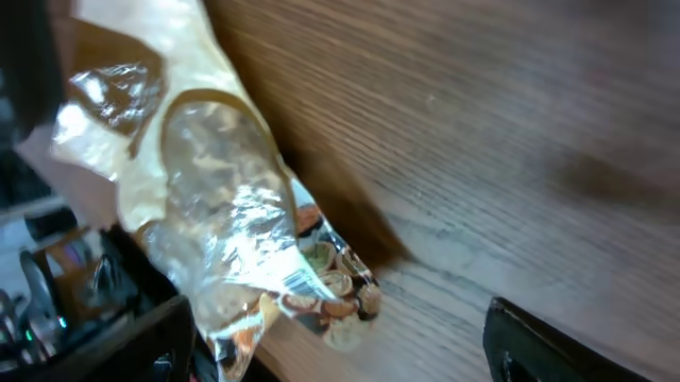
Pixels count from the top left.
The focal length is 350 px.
For the packet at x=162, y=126, what's the left/right correction for the gripper, in millimeters?
left: 97

How far past the fingertips, in the pointing direction, is the packet, in millimeters? Number only.
113

On the wrist camera, does the arm need to shift up or down to be pointed dead at the packet?
up

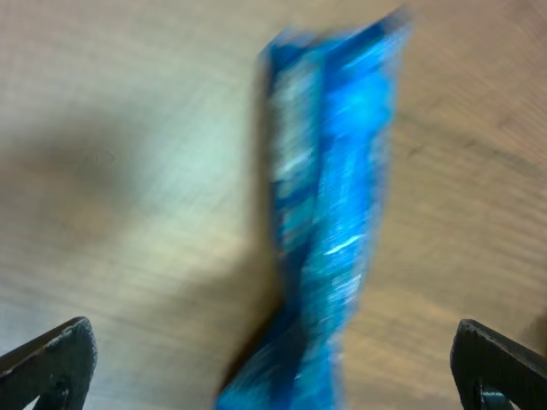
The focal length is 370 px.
For the blue snack packet, what's the left/right correction for the gripper, in millimeters?
right: 26

How far past the fingertips, in the pointing direction, is the blue snack packet, in millimeters? Number only.
96

On the wrist camera, does the arm need to shift up or down to be pointed dead at the blue snack packet?
up

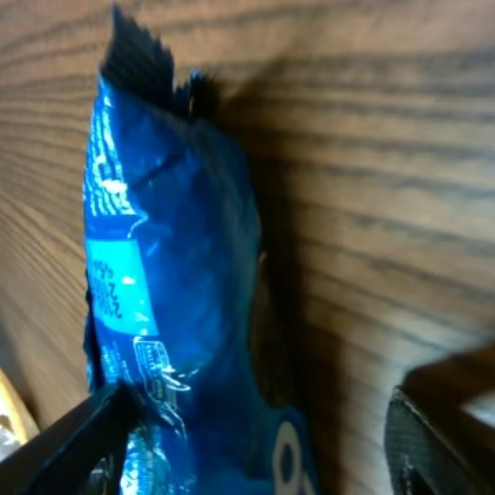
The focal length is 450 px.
For the blue snack packet, what's the left/right correction for the gripper, in millimeters?
left: 13

On the wrist camera, does the arm need to shift up or down to be pointed dead at the blue snack packet?
up

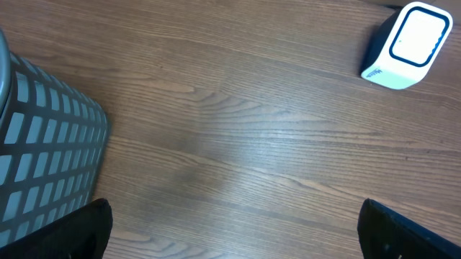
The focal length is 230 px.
For the grey gridded bin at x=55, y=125, what's the left/right correction for the gripper, in millimeters?
left: 187

